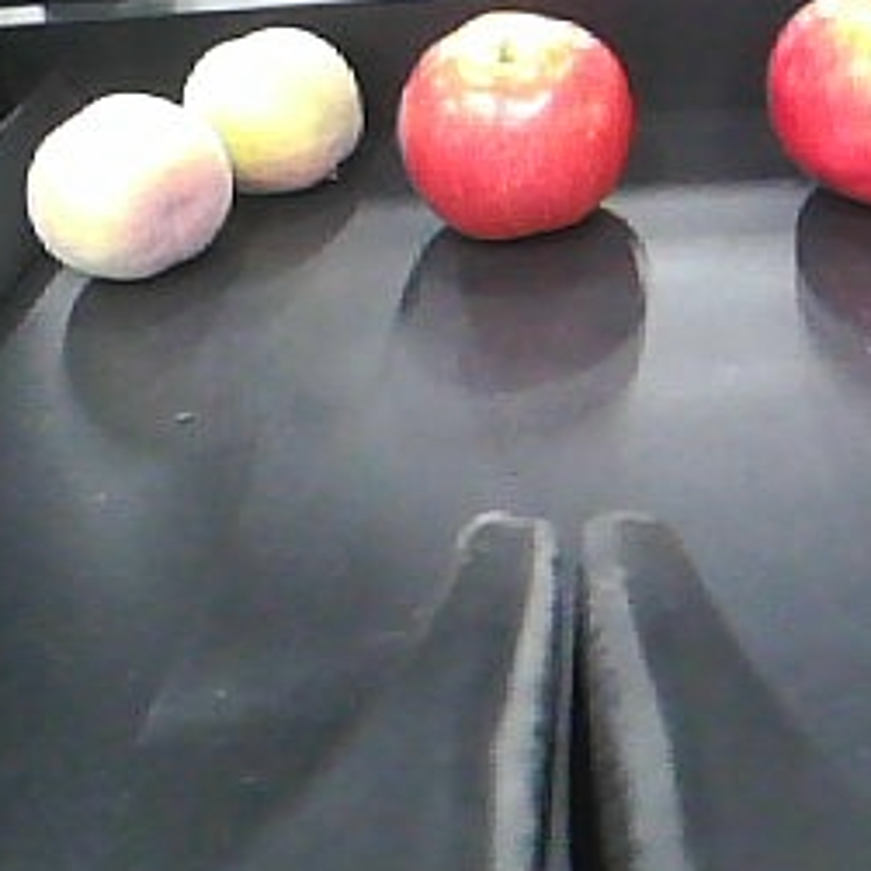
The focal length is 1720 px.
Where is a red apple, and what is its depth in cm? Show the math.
Pixel: (515, 123)
Edges: (400, 124), (633, 124)
Apparent size = 633 - 400 = 233 px
Actual size: about 9.6 cm
Depth = focal length * actual size / apparent size = 1720 * 9.6 / 233 = 70.9 cm
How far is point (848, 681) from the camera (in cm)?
47.2
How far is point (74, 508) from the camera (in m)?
0.59
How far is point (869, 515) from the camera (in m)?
0.54
